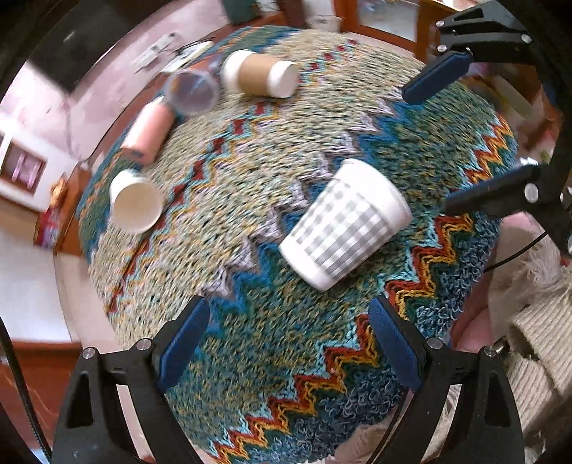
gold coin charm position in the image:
Not in the image.
